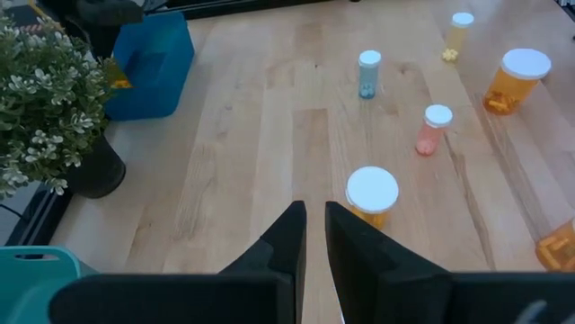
**For a narrow frame that holds only half the photo, left or right, which half should go in so the small white cap at (526, 63) is excluded?**
left

**If the box drawn around the small white cap at (526, 63) is expanded until it covers the pink bottle at (437, 118) too, which vertical edge of the box stays where it was, the right or left one?**
right

**Suppose a fan blew on the teal bin at (34, 275) from the side that faces away from the centre of the picture. Which way would it get pushed, right or left?**
right

**Would someone who claims the small amber bottle at (555, 247) lies right of the image centre be mistaken?**
no

